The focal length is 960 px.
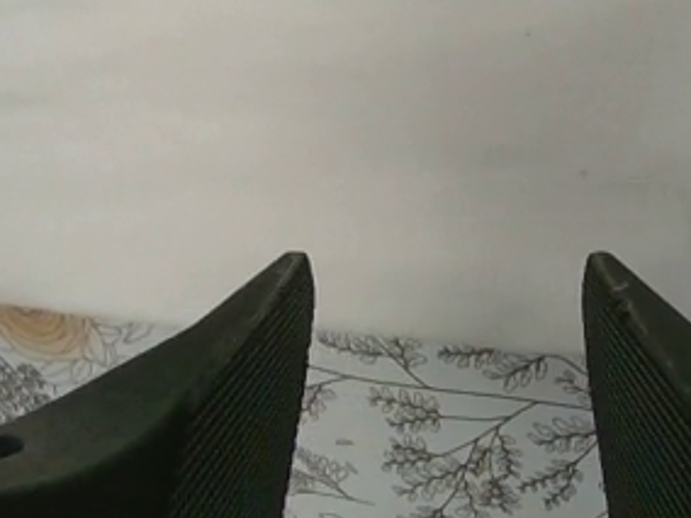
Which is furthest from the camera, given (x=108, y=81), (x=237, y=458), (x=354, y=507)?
(x=354, y=507)

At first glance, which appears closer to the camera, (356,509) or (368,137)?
(368,137)

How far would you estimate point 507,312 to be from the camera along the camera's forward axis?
219mm

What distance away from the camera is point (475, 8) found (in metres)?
0.188

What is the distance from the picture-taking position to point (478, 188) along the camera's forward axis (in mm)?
207

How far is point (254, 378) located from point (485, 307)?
0.118 metres

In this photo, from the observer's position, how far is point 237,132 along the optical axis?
224 millimetres

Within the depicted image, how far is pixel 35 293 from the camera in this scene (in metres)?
0.274

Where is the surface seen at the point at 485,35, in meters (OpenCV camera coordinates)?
(0.028, -0.045, 0.189)

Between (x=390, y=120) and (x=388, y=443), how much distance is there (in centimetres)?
8.9

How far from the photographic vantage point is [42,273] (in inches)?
10.60

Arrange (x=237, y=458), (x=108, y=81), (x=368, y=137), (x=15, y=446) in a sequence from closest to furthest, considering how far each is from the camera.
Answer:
(x=15, y=446) → (x=237, y=458) → (x=368, y=137) → (x=108, y=81)

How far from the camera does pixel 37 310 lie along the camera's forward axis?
0.908 feet

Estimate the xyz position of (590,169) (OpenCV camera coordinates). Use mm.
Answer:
(51, -19, 194)

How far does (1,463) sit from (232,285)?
0.560 feet

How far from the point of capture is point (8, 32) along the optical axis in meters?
0.236

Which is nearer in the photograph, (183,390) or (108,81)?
(183,390)

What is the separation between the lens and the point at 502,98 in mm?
195

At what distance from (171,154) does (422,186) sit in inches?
2.50

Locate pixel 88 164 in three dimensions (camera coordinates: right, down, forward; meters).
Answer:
(-0.063, -0.024, 0.245)

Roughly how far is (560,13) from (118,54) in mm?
105

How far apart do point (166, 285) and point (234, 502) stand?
0.158 m

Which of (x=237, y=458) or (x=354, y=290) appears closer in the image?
(x=237, y=458)
